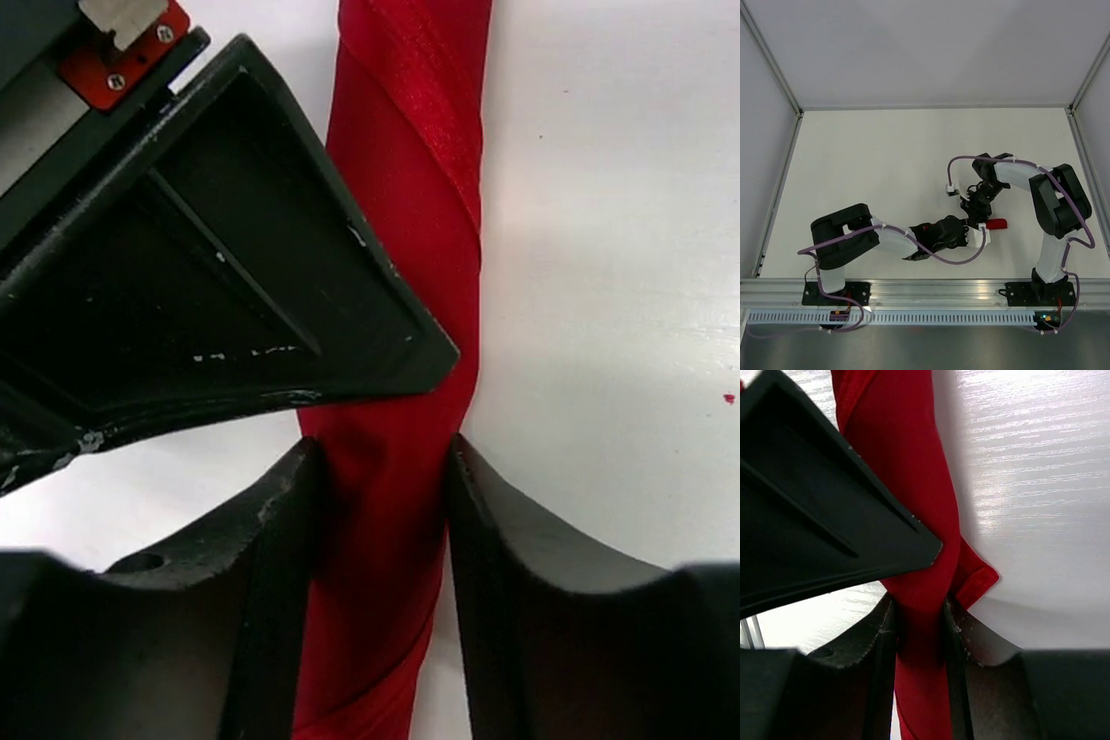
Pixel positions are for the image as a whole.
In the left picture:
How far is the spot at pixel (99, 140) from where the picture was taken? 8 centimetres.
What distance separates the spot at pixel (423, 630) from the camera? 14 centimetres.
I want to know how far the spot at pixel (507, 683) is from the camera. 7 centimetres.
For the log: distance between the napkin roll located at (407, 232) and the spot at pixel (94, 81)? 7 centimetres.
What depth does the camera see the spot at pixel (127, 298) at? 9 centimetres.
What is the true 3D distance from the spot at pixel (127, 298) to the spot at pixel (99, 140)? 2 centimetres.
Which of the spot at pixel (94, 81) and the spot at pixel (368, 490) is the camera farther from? The spot at pixel (368, 490).
